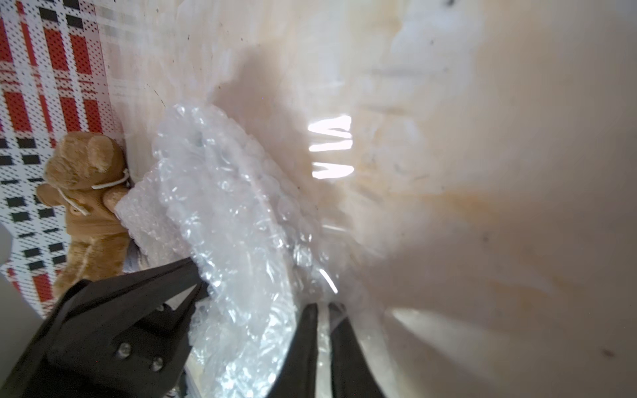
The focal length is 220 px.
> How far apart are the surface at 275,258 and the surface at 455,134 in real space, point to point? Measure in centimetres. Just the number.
8.2
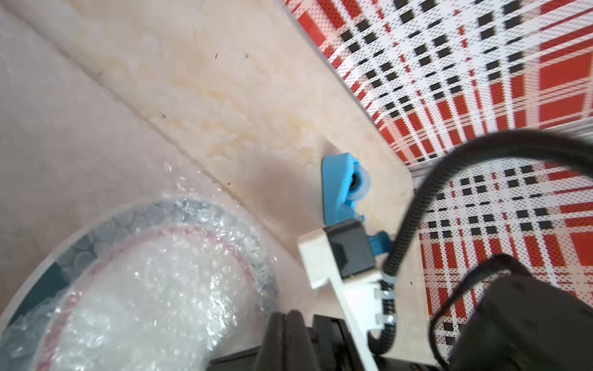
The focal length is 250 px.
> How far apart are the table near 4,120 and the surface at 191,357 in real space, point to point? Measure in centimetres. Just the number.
17.3
